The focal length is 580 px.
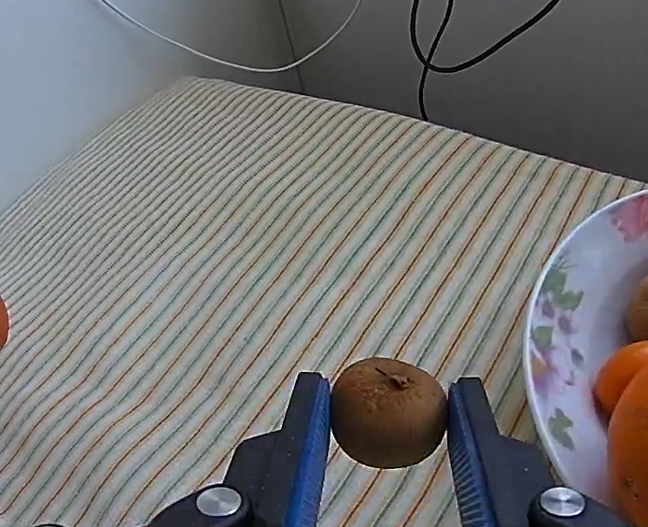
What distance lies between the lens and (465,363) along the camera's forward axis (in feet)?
0.73

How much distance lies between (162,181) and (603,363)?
28.6 cm

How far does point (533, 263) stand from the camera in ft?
0.82

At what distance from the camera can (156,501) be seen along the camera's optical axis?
204 mm

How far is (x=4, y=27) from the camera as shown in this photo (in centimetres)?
34.8

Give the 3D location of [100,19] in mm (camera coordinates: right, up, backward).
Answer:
(-184, 193, -408)

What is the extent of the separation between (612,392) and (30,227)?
1.204 ft

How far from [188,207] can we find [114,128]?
155 millimetres

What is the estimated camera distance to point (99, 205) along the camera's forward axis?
1.188 ft

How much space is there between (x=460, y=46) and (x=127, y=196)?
0.946 feet

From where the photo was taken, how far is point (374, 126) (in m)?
0.35

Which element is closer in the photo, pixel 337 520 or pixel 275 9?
pixel 337 520

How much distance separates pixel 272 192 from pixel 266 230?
31 millimetres

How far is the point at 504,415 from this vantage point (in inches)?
7.97

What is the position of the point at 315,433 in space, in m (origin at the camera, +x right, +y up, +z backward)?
(-0.002, -0.030, -0.098)

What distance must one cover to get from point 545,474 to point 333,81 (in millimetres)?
541

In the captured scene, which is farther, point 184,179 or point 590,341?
point 184,179

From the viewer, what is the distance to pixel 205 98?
43.0cm

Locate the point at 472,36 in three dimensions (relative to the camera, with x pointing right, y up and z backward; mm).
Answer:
(118, 184, -429)

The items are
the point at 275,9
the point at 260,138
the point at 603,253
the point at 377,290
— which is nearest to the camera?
the point at 603,253

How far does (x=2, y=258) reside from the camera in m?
0.35

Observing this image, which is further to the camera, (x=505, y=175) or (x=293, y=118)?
(x=293, y=118)

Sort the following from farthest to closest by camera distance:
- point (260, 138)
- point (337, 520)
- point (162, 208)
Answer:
point (260, 138), point (162, 208), point (337, 520)
